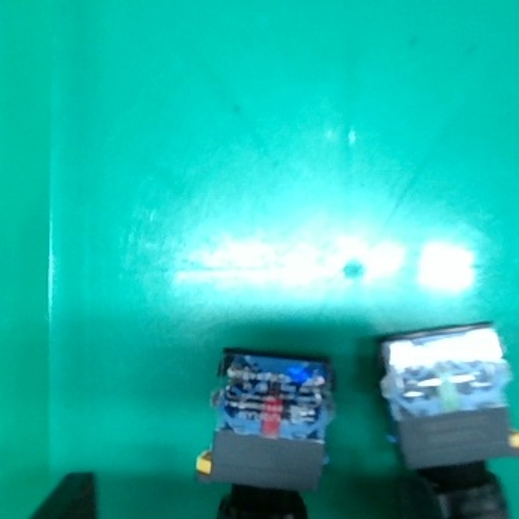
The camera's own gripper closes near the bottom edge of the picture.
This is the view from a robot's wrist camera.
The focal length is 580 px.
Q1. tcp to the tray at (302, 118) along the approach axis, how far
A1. About 5.2 cm

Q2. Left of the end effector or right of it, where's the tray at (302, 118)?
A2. Right

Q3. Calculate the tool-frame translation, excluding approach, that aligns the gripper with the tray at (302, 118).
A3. Right: 1.6 cm and up: 11.3 cm

